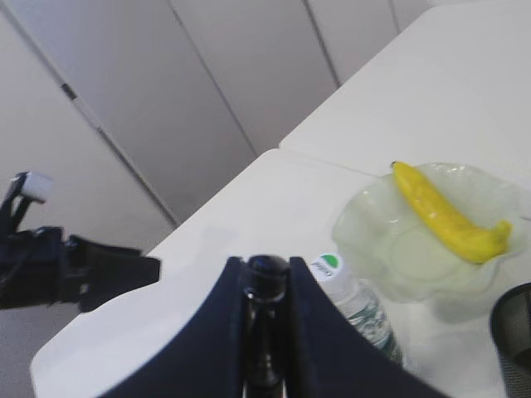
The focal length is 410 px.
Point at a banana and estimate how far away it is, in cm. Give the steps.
Pixel: (445, 216)
Edge pixels: (397, 189), (505, 252)
Apparent size = sqrt((505 - 397)^2 + (252 - 189)^2) = 125 px
Real size: about 16.3 cm
Depth = focal length * real size / apparent size = 410 * 16.3 / 125 = 53.5 cm
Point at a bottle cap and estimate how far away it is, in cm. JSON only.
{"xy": [327, 266], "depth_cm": 34.3}
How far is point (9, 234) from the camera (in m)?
0.394
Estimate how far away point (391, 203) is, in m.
0.583
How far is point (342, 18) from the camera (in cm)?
146.4
